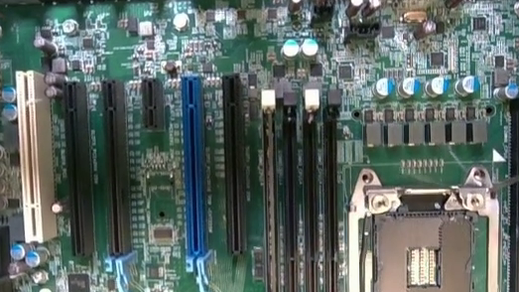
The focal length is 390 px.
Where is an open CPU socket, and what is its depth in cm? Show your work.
Location: (422, 271)
Opposite edges: (347, 269), (498, 269)
Apparent size = 498 - 347 = 151 px
Physical size ≈ 7.8 cm
Depth = focal length · physical size / apparent size = 390 · 7.8 / 151 = 20.1 cm
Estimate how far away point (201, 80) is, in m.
0.20
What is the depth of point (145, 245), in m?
0.21
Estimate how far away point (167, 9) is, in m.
0.20
